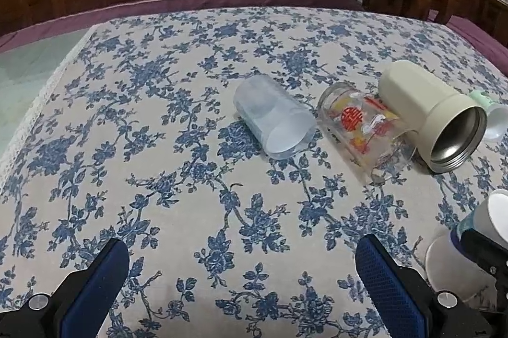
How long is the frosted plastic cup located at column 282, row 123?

around 3.8 inches

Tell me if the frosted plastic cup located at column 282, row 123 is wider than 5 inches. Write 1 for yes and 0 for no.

0

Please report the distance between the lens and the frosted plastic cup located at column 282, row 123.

around 11.3 inches

